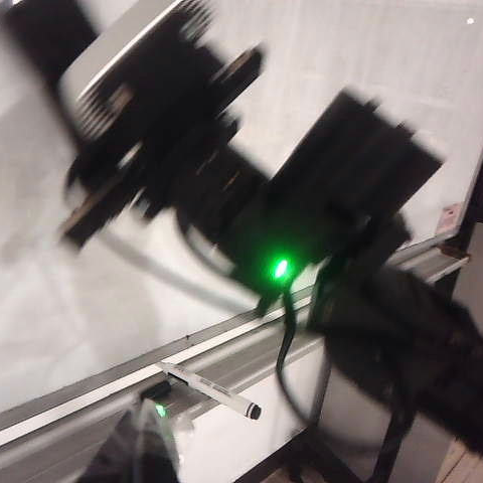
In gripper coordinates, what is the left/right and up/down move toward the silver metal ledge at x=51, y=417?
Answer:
Aligning the claw with the silver metal ledge at x=51, y=417 in gripper coordinates takes 113 millimeters to the left and 273 millimeters down.
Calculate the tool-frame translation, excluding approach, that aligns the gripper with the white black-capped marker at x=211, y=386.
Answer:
Aligning the claw with the white black-capped marker at x=211, y=386 in gripper coordinates takes 40 millimeters to the right and 284 millimeters down.
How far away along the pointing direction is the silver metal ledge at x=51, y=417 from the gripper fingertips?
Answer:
To be level with the silver metal ledge at x=51, y=417, the gripper must still advance 232 millimeters.
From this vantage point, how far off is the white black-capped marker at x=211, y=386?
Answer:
The depth of the white black-capped marker at x=211, y=386 is 478 millimeters.
